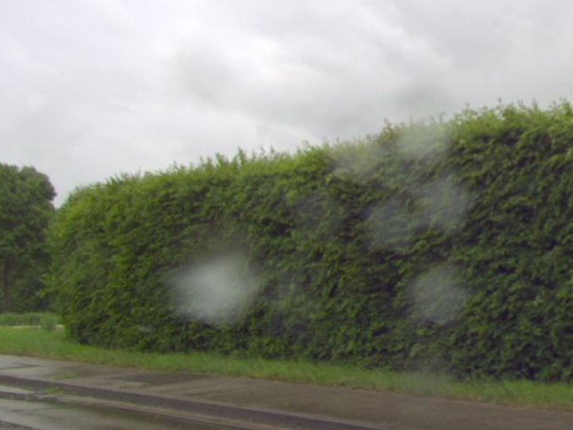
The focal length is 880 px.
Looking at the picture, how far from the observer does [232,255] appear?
679 inches

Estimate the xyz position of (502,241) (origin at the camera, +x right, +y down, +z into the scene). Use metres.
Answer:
(3.08, 0.36, 12.31)

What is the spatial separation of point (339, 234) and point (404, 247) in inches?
57.0

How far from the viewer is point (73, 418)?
22403mm

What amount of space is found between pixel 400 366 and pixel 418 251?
1.79 m

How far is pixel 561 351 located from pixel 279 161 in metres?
6.84

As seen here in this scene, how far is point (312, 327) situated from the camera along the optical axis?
1539 centimetres

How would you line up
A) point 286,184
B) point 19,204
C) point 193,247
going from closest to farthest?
point 286,184 < point 193,247 < point 19,204

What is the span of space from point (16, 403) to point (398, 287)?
5769 mm

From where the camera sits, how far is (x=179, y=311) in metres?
18.5

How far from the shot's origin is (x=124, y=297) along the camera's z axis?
1987cm

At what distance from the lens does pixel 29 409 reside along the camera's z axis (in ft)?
42.1

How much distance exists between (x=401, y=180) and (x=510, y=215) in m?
2.12

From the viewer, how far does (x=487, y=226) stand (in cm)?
1242

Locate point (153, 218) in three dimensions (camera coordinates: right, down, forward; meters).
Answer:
(-2.67, 0.10, 19.06)

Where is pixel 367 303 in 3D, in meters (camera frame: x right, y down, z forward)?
(1.34, 1.41, 14.37)

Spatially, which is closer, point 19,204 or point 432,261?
point 432,261

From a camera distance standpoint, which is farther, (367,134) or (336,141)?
(336,141)

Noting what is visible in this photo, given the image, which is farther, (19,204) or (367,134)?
(19,204)

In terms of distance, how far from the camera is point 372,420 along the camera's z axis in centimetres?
1406

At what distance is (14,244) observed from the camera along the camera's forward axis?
68540 mm

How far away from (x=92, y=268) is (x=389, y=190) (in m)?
9.47

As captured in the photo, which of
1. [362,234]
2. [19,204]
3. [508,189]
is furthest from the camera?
[19,204]
